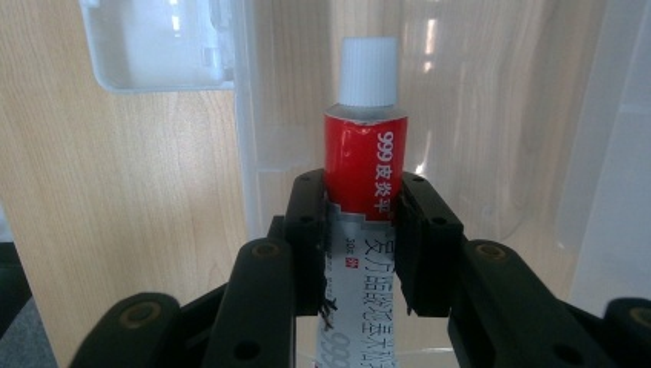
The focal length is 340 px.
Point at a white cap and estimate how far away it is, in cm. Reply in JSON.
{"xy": [369, 71], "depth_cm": 8.3}
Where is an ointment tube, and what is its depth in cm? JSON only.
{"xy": [358, 177], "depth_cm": 8.6}
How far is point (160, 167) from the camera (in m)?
0.211
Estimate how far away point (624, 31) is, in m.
0.206
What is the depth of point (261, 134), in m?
0.210
